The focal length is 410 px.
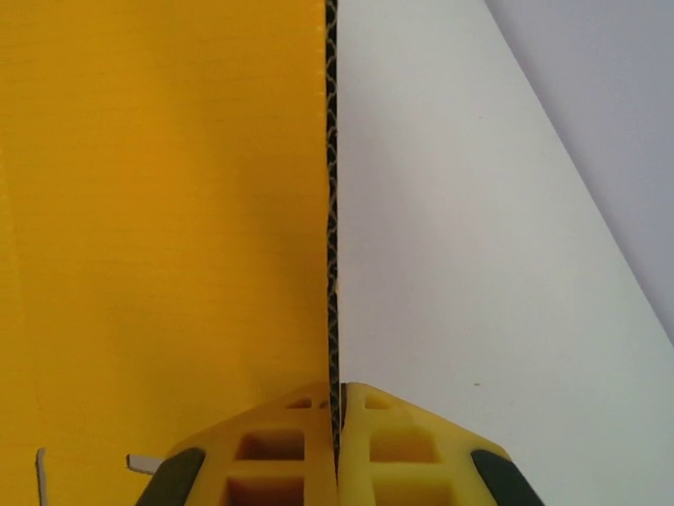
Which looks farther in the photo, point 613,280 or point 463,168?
point 613,280

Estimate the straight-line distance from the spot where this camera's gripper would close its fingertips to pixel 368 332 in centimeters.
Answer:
16.0

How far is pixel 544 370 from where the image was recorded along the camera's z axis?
0.329 meters

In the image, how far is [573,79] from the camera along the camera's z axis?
40.1cm

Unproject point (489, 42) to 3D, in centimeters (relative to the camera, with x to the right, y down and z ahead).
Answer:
(14.8, -20.7, 40.4)

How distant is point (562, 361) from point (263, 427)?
344mm

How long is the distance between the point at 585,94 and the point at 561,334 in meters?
0.237

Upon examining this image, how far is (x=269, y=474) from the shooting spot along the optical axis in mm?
59

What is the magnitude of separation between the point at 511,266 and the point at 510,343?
0.208 feet

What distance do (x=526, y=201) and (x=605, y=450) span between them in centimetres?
22.2

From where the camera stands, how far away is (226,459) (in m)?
0.062

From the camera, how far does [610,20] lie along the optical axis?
0.360 m

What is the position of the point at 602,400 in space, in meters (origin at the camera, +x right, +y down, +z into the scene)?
(0.233, 0.130, 0.360)

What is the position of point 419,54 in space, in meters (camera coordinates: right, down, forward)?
(0.067, -0.166, 0.344)

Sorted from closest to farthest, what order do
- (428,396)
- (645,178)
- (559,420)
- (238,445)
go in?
(238,445), (428,396), (559,420), (645,178)

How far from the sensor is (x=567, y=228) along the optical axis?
0.395m

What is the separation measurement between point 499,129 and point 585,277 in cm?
16.4

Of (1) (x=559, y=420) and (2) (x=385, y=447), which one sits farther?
(1) (x=559, y=420)

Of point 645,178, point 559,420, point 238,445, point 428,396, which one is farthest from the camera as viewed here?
point 645,178

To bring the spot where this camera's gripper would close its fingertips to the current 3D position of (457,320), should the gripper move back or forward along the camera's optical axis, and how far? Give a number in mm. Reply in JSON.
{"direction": "forward", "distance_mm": 199}

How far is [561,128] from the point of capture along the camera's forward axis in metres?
0.430

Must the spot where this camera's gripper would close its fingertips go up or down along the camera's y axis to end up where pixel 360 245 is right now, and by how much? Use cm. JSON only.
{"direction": "up", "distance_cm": 4.0}

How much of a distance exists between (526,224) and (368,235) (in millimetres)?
174

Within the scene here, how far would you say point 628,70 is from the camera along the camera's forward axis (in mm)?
367

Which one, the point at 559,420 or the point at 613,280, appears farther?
the point at 613,280

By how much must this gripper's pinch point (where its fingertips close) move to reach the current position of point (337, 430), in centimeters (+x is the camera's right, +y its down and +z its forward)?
(-0.1, -0.5, -2.4)

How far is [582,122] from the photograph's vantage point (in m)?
0.414
